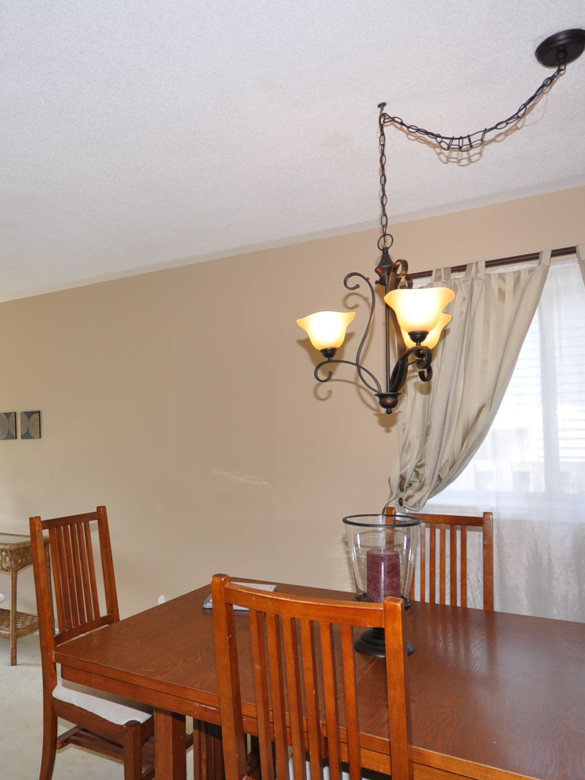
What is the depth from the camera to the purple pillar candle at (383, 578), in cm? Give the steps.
Edges: (378, 548), (380, 602)
Real size parallel to the image plane ≈ 16.1 cm
Apparent size = √((380 − 378)² + (602 − 548)²) = 54 px
Focal length ≈ 590 px
Depth = focal length × real size / apparent size = 590 × 16.1 / 54 = 175.9 cm
